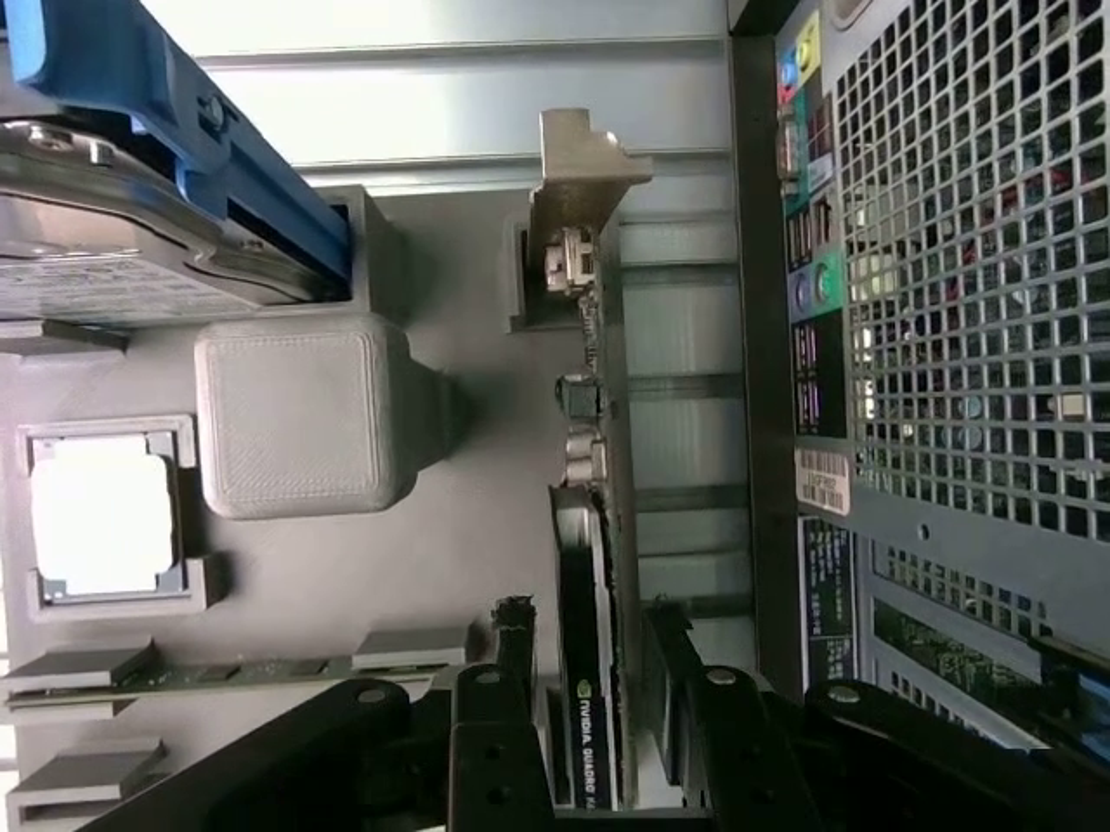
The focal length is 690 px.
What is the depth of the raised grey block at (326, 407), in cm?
9.9
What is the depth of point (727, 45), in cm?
22.8
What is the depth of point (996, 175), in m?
0.125
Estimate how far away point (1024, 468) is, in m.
0.123
